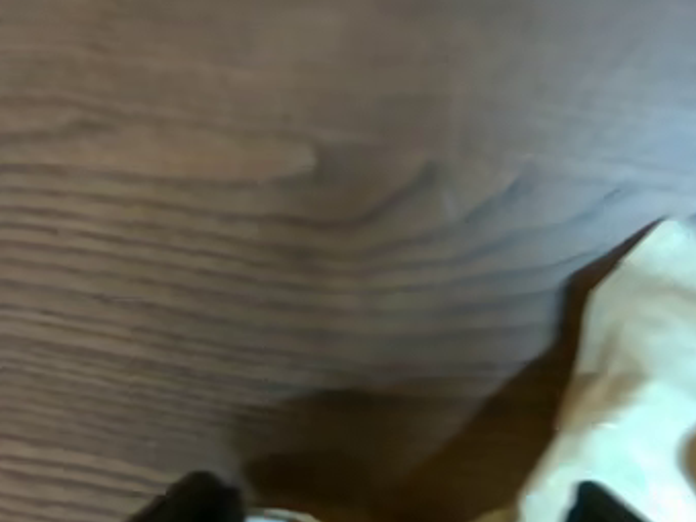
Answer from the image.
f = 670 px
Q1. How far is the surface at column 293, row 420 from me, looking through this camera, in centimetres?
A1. 23.3

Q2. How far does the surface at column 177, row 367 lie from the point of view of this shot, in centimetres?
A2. 24.1

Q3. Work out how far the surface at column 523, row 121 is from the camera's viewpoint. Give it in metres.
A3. 0.209

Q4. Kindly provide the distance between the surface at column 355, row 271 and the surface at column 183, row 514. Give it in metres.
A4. 0.148

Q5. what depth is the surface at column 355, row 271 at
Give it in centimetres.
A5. 22.4

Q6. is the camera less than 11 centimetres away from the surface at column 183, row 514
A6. yes

